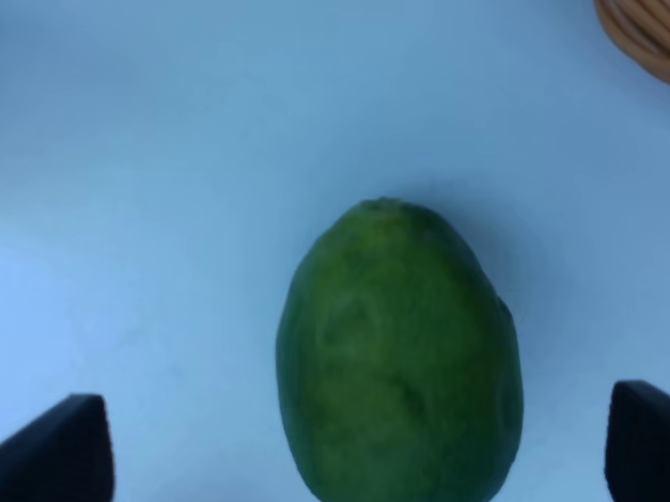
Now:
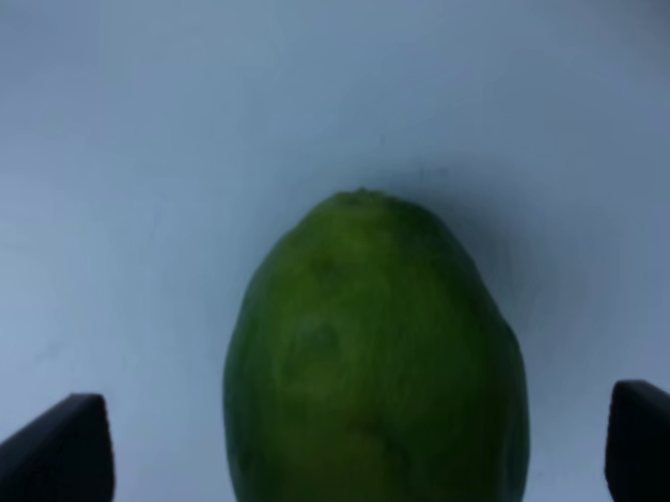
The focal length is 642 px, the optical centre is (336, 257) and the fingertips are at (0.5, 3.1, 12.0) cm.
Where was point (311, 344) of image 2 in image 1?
[345, 315]
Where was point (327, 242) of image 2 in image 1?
[355, 238]
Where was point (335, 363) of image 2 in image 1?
[363, 328]
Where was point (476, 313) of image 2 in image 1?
[472, 286]
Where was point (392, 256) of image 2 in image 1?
[406, 247]
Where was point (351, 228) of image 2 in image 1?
[373, 226]
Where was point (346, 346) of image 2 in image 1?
[371, 316]
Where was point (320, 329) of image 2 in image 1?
[351, 303]
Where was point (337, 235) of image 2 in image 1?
[363, 232]
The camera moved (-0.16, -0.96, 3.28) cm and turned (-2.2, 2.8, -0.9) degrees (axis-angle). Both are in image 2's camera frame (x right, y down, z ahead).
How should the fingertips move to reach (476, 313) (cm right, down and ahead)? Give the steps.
In image 1: (472, 286)
Lens distortion: small
Without the rotation = (472, 286) rotated by (2.2, -2.8, 0.9) degrees = (439, 263)
Shift in y = 263 - 313 = -50 px
Pixels from centre = 263 - 257 = 6 px
Depth = (focal length × move down - pixels from centre × move ahead) / shift = (642 × (-0.96) - 6 × 3.28) / (-50) = (-616.32 - 19.68) / (-50) = -636 / (-50) = 12.7 cm
Right of the camera = (x - centre x) × depth / focal length = (476 - 336) × 12.7 / 642 = 2.8 cm
Down from the camera = (y - centre y) × depth / focal length = (313 - 257) × 12.7 / 642 = 1.1 cm
From the fingertips = (right, down, depth) - fingertips = (2.8, 1.1, 12.7) - (0.5, 3.1, 12.0) = (2.3, -2.0, 0.7) cm
Is that point where the fingertips would close? maybe
